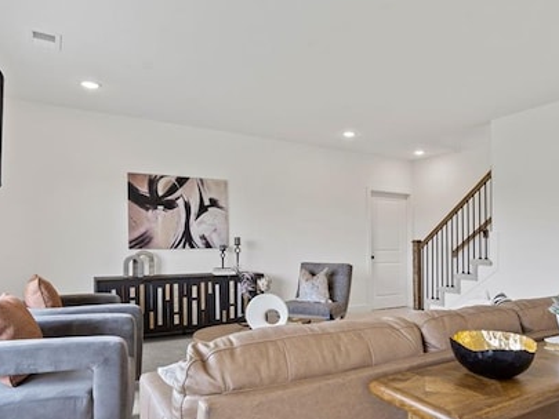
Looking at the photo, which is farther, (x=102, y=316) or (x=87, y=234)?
(x=87, y=234)

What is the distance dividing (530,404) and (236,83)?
339 cm

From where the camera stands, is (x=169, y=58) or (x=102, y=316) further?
(x=169, y=58)

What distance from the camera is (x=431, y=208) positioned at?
6595 millimetres

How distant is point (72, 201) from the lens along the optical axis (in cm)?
471

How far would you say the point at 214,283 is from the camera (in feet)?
16.1

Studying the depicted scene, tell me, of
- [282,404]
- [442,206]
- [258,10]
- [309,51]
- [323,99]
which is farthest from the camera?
[442,206]

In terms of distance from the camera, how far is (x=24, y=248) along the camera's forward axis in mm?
4487

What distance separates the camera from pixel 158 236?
5.03 metres

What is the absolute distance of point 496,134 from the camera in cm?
451

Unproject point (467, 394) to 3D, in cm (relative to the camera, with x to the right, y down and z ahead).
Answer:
(50, 50, 103)

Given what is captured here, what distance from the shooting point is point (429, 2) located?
240cm

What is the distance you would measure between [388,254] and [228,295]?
2.99 m

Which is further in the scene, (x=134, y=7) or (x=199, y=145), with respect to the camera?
(x=199, y=145)

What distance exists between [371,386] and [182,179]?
4.37m

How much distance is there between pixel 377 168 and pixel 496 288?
9.27ft

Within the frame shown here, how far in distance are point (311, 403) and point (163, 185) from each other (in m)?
4.31

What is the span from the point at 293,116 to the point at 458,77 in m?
1.86

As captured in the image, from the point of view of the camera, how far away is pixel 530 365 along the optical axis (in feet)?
4.04

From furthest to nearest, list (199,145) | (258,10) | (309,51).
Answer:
(199,145) → (309,51) → (258,10)

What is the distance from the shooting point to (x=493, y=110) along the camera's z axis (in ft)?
13.9

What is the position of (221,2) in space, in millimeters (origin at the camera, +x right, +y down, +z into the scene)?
(-315, -1184, 2530)

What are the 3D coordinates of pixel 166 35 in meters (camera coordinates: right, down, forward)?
(-0.73, -1.15, 2.96)
